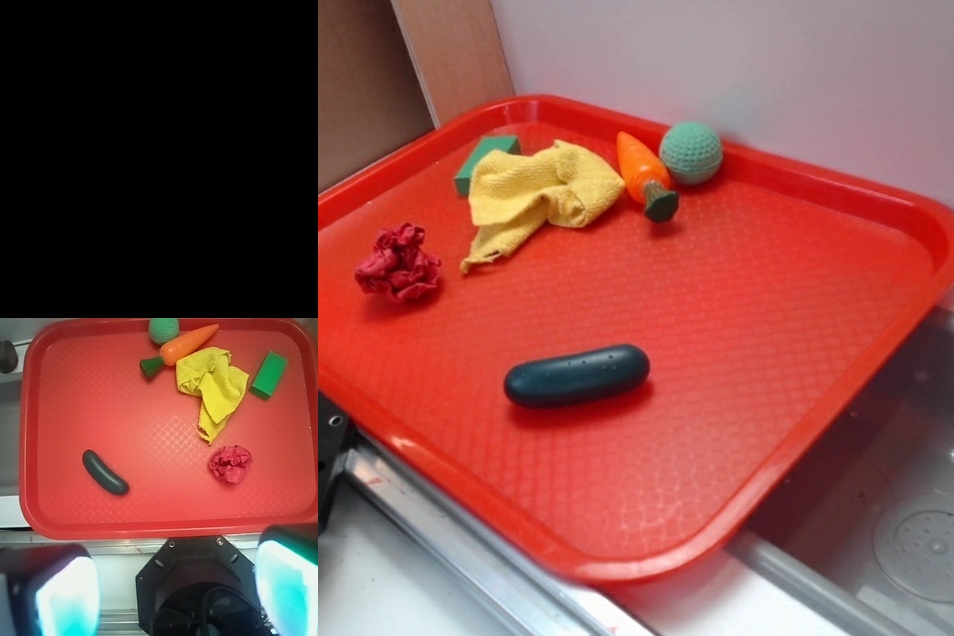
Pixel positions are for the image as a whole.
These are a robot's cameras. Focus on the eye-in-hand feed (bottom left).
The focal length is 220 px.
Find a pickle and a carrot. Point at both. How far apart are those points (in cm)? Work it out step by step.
Pickle: at (105, 472), depth ≈ 26.2 cm
Carrot: at (180, 348), depth ≈ 27.2 cm
Offset across the image ≈ 18.2 cm
Depth offset = 27.2 − 26.2 = 1.0 cm
Straight-line distance = √(offset across the image² + depth offset²) = √(18.2² + 1.0²) = 18.2 cm
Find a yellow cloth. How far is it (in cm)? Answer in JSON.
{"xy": [214, 383], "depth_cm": 27.5}
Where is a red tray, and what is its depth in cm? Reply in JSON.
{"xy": [177, 510], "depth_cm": 28.3}
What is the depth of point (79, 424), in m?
0.29
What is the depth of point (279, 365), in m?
0.28
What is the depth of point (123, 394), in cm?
29.2
